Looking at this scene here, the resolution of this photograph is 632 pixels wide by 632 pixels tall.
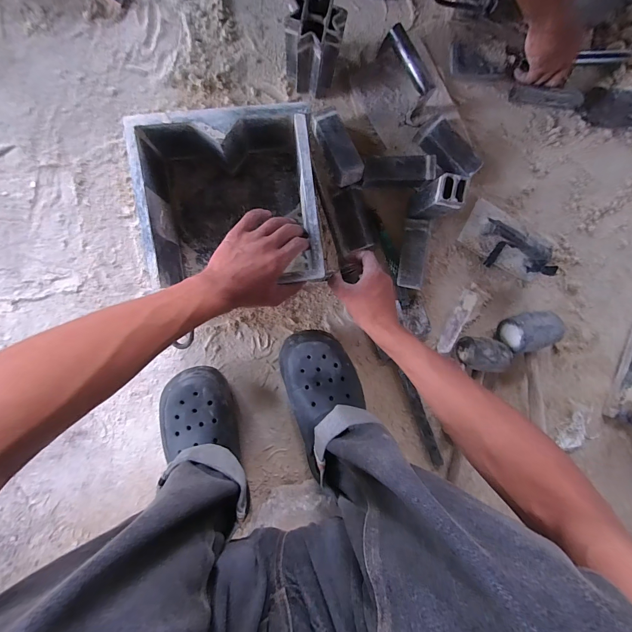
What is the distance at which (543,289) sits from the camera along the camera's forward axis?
2.069 feet

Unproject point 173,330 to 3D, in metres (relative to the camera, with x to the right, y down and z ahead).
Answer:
(-0.133, 0.014, 0.296)

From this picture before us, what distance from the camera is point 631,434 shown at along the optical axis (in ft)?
2.209

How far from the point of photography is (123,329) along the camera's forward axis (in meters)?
0.254

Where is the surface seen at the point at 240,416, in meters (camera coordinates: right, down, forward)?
(-0.133, 0.176, 0.555)

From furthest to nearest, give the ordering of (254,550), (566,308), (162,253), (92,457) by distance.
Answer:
(566,308) → (92,457) → (162,253) → (254,550)

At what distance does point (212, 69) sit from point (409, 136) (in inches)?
13.46

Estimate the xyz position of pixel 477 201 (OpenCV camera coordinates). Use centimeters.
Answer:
(29.0, -20.4, 56.8)

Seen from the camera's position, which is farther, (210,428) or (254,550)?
(210,428)

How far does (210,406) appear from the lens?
18.92 inches

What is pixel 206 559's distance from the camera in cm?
28.0

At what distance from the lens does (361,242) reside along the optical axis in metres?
0.540

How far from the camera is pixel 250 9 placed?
514mm

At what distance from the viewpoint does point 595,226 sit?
2.004 feet

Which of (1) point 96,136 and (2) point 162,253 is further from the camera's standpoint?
(1) point 96,136

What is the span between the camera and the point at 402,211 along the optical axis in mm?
554

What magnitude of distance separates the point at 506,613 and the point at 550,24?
0.671 meters

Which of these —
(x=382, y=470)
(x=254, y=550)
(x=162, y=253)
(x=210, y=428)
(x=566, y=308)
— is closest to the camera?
(x=382, y=470)

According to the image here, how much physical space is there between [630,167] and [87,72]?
0.978 meters

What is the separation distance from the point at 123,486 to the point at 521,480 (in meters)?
0.596

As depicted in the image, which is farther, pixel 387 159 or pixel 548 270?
pixel 548 270

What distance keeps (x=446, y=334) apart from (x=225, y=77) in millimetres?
571

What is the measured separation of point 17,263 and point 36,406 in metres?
0.471
